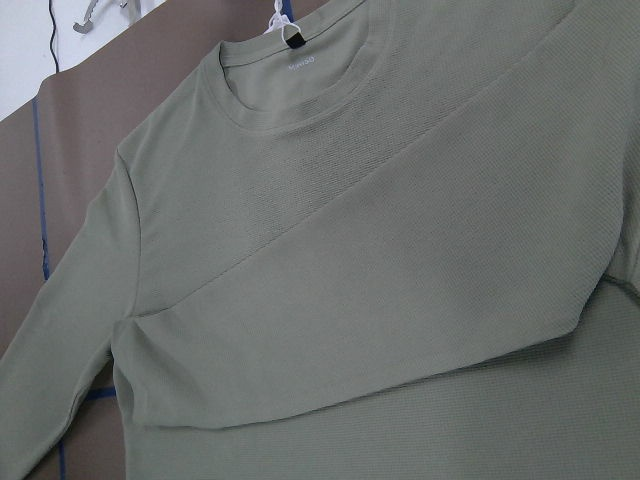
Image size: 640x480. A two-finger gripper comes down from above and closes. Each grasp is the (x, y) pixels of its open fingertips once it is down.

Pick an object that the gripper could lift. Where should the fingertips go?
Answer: [[282, 55], [309, 19]]

